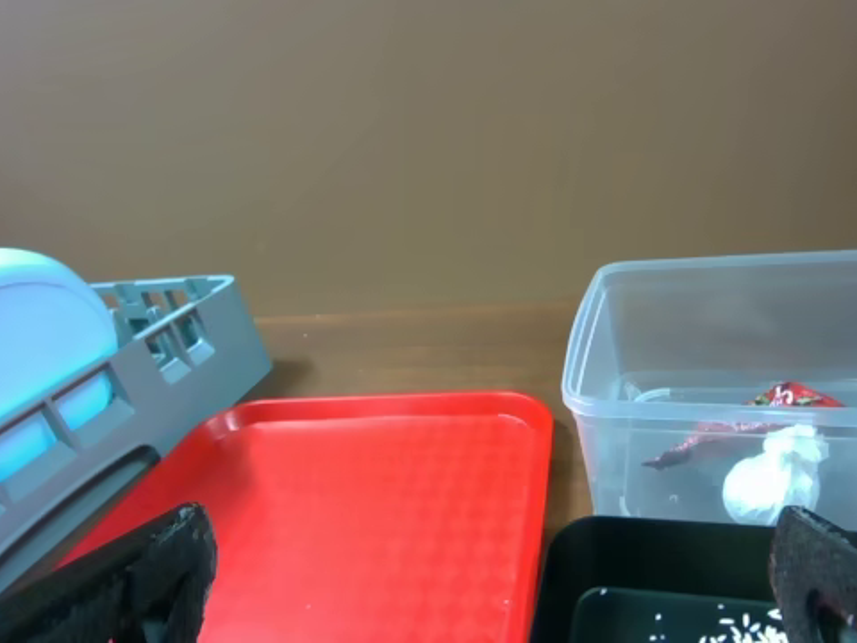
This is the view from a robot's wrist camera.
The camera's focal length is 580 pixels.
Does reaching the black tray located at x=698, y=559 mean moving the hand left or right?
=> right
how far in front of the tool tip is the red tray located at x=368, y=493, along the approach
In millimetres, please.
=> 236 mm
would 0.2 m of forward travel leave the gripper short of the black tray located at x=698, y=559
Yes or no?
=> no
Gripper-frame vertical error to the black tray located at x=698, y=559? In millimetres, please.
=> 153 mm down
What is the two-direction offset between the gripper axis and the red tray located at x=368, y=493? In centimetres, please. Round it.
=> 9 cm left, 20 cm down
